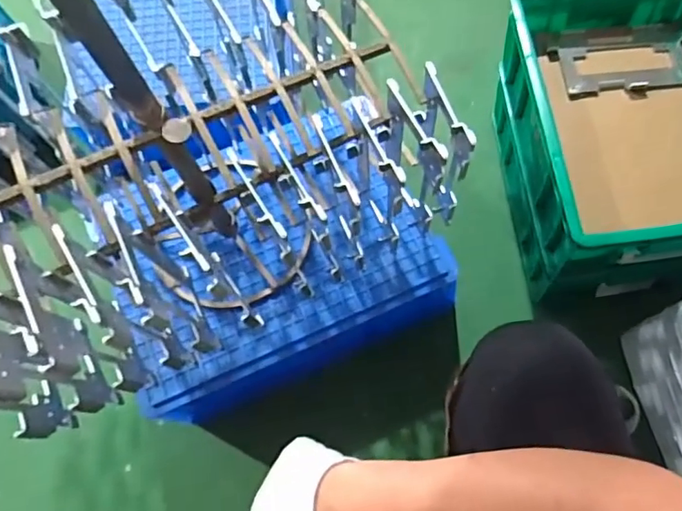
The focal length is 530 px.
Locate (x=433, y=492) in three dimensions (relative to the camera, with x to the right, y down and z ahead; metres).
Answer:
(0.064, 0.160, 0.351)

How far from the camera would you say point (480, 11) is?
3.280 feet

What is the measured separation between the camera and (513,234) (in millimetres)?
894

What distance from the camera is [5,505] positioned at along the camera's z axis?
896 millimetres

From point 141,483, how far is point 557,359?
711 mm

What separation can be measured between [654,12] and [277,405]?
0.90 metres

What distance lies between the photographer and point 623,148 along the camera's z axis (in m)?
0.67

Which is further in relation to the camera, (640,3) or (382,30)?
(640,3)

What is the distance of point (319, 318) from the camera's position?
29.03 inches

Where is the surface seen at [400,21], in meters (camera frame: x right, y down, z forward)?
(0.123, -0.459, 1.048)

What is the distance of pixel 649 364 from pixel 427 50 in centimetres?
68.7

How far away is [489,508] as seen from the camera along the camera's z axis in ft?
1.10

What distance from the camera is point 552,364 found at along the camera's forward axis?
0.39 m

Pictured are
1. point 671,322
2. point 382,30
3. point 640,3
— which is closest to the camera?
point 382,30

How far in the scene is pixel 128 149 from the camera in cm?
51.7

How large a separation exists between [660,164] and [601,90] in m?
0.14

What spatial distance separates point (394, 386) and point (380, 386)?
0.03 m

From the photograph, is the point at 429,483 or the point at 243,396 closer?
the point at 429,483

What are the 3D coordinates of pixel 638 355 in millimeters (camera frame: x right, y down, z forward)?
(453, 153, 747)

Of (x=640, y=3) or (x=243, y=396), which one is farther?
(x=243, y=396)

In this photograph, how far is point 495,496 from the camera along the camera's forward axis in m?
0.34

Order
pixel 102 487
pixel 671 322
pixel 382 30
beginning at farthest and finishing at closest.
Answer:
1. pixel 102 487
2. pixel 671 322
3. pixel 382 30

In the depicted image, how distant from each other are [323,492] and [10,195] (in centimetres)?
36.8
